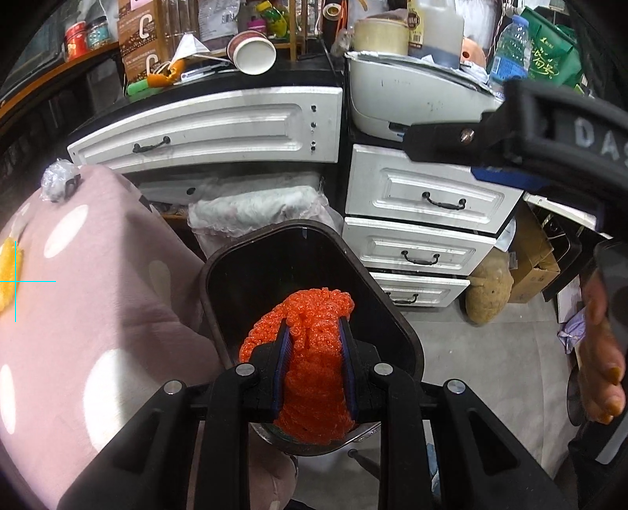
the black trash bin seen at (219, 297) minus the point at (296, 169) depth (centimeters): -20.1
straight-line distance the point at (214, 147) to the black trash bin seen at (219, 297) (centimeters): 29.6
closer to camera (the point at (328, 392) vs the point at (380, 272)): point at (328, 392)
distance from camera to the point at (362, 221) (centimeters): 53.1
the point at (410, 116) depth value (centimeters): 30.9
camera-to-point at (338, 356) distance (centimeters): 9.9
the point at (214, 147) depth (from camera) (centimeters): 40.8
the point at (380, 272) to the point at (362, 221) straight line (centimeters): 19.7
